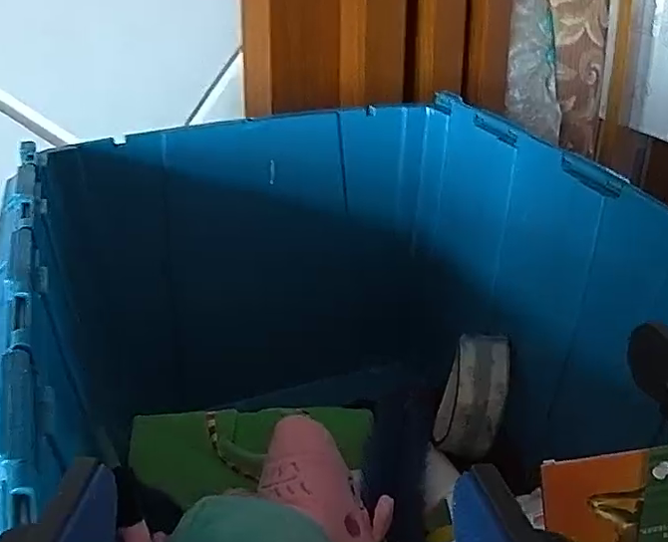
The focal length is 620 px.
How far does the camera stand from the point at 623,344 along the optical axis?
395 mm

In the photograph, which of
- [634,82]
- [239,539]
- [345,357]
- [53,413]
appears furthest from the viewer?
[634,82]

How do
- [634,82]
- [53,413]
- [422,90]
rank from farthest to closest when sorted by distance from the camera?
[634,82], [422,90], [53,413]

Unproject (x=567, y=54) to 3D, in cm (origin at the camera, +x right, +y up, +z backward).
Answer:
(45.4, 41.9, -107.0)

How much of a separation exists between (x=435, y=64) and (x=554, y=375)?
1.808 ft

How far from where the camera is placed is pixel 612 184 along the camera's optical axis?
399mm

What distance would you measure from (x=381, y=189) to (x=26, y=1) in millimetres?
438

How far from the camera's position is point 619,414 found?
15.75 inches

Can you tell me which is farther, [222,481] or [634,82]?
[634,82]

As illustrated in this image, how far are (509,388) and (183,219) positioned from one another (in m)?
0.320

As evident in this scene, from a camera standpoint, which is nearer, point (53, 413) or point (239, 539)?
point (53, 413)

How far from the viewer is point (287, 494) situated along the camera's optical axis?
34.0 cm

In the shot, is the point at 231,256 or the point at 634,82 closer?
the point at 231,256

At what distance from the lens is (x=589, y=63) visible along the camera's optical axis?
1.085 meters

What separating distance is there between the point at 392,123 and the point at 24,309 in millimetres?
417

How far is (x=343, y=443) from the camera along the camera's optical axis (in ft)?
1.569

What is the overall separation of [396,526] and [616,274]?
0.780 feet

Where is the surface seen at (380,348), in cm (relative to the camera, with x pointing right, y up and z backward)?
(5.1, -8.4, -67.1)

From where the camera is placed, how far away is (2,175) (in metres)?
0.625

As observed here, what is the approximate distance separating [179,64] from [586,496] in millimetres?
680

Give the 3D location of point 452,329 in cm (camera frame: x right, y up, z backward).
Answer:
(11.5, -5.6, -58.9)

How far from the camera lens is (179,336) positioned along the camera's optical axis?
56.7 cm

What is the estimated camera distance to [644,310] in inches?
14.85
